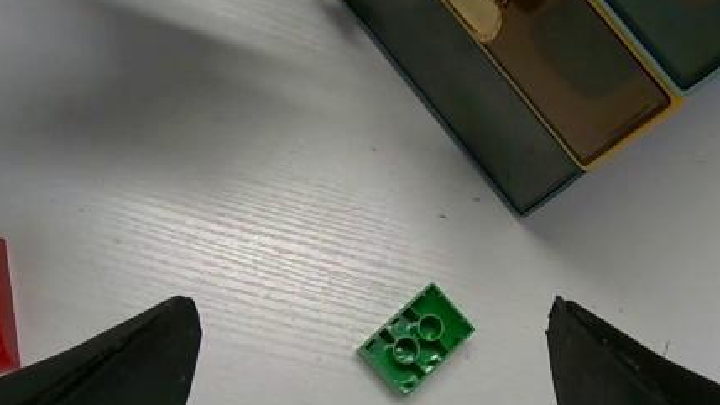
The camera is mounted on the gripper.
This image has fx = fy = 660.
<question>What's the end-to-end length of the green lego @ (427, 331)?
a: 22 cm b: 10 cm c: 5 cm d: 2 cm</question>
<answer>c</answer>
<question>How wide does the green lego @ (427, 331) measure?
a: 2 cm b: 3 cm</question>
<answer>b</answer>
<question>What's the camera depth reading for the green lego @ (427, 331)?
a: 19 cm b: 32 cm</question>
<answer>b</answer>
